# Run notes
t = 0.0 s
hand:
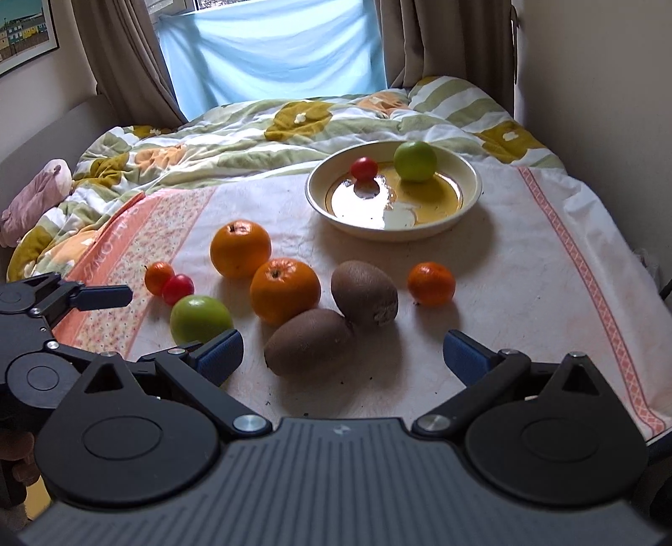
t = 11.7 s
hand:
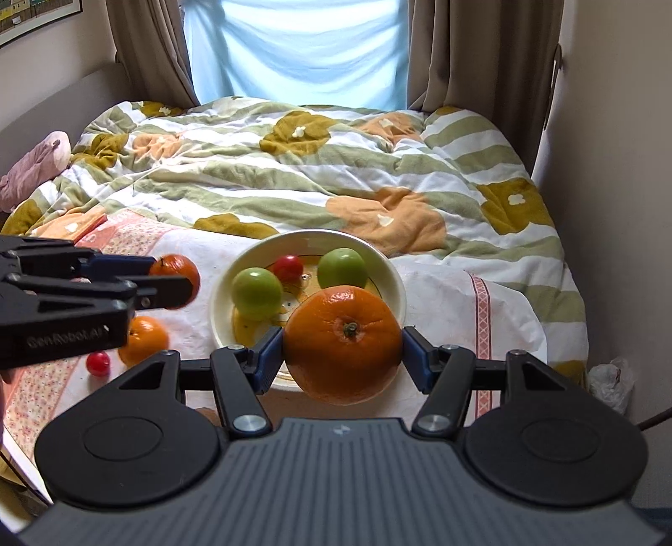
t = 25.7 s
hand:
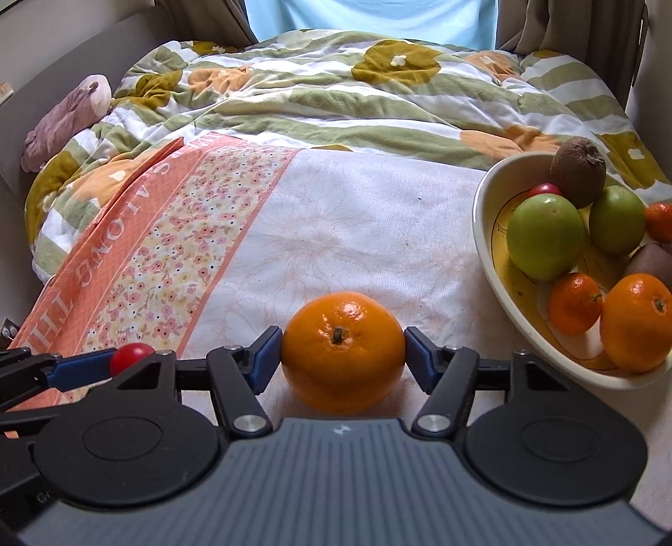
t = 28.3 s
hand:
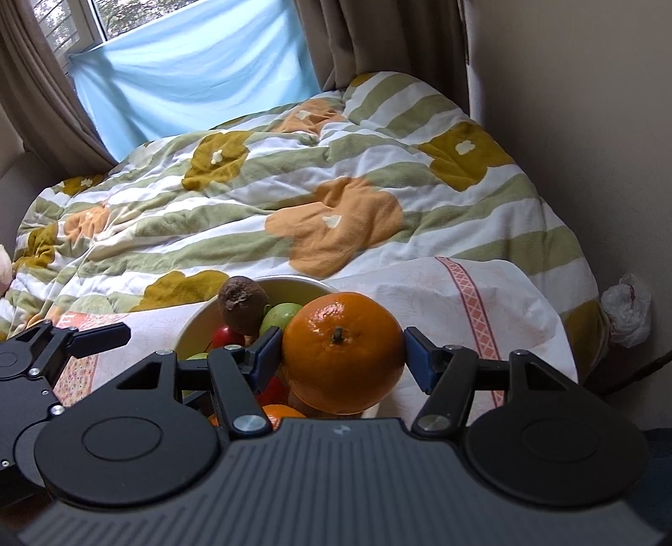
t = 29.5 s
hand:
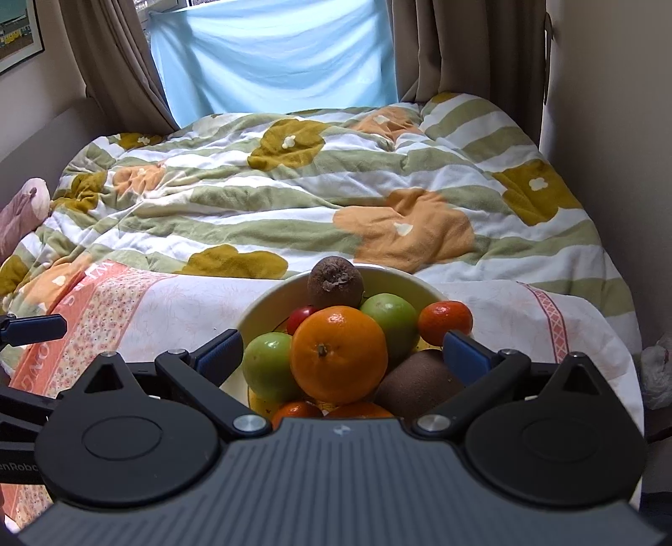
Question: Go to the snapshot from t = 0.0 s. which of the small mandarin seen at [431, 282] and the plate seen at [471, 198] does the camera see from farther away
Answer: plate

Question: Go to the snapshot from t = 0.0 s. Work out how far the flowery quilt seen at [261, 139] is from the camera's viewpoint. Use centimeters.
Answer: 99.5

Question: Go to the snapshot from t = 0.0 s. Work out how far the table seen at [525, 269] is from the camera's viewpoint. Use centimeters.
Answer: 26.0

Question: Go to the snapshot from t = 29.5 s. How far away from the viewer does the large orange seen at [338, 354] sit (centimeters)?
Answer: 16.9

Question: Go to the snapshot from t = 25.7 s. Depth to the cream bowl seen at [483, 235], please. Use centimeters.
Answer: 17.1

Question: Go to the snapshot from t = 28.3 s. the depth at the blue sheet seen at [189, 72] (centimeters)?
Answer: 109.6

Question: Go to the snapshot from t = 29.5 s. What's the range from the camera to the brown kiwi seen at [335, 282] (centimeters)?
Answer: 22.7

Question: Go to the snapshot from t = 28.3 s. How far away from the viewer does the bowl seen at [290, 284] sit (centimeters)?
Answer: 28.8

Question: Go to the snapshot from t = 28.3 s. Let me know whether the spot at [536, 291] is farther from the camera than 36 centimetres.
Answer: no

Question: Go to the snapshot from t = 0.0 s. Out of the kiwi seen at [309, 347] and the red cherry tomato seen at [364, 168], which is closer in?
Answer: kiwi

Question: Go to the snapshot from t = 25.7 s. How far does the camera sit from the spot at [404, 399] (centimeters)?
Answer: 15.6

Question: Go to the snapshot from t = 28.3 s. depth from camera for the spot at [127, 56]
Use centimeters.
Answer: 95.0

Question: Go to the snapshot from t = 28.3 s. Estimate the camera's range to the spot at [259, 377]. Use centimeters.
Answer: 9.6

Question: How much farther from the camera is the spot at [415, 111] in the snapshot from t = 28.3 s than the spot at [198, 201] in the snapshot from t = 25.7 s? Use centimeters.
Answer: 53.9

